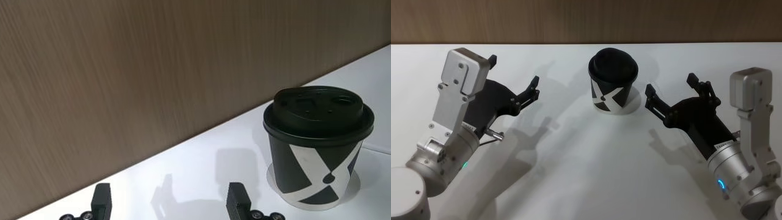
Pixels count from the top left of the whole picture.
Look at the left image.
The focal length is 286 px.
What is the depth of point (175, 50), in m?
0.381
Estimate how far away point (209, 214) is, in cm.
27.9
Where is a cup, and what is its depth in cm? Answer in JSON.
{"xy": [318, 147], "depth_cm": 22.6}
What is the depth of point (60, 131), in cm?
35.1
